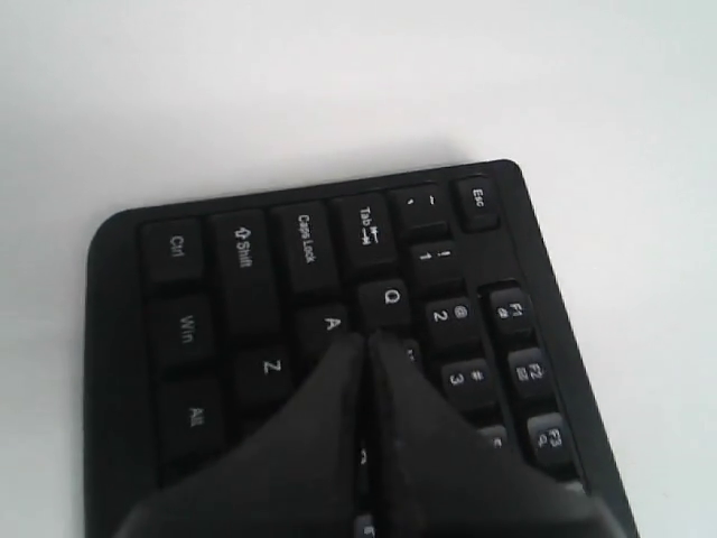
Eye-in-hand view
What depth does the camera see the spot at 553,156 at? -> About 214mm.
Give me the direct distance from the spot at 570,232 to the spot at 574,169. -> About 26mm.
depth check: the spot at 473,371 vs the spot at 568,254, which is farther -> The spot at 568,254.
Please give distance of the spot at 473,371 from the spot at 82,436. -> About 113mm.
